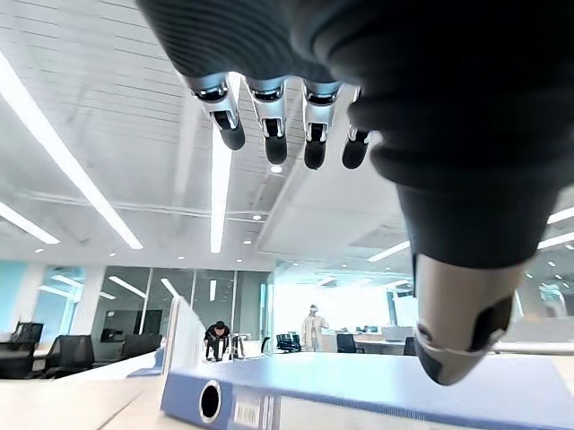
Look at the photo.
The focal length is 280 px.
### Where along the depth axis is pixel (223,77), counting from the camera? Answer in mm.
It's about 96mm away.

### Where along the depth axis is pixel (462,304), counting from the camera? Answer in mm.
It's about 71mm away.

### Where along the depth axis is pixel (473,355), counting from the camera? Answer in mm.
It's about 80mm away.

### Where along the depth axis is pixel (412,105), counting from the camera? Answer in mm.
It's about 54mm away.

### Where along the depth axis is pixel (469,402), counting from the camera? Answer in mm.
It's about 153mm away.

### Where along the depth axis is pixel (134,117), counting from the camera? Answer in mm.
It's about 2581mm away.

